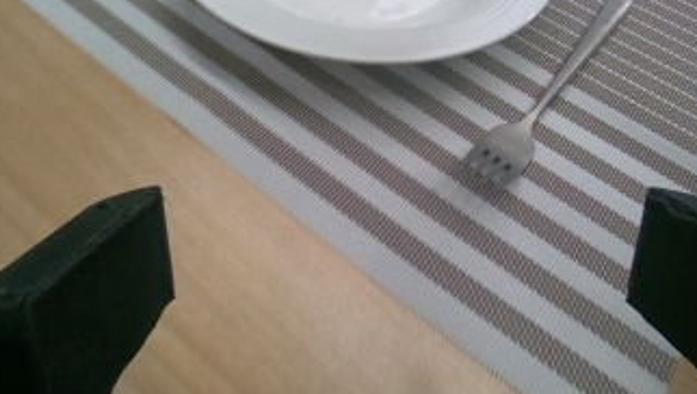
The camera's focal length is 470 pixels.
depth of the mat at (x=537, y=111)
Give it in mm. I'd estimate 229 millimeters.
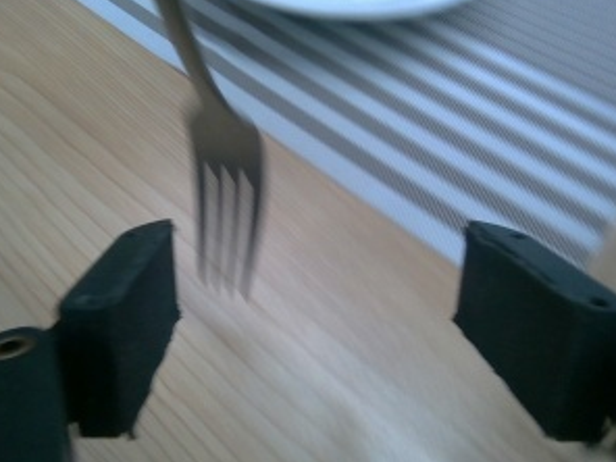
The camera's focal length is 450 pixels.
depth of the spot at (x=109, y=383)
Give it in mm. I'd estimate 67 millimeters.
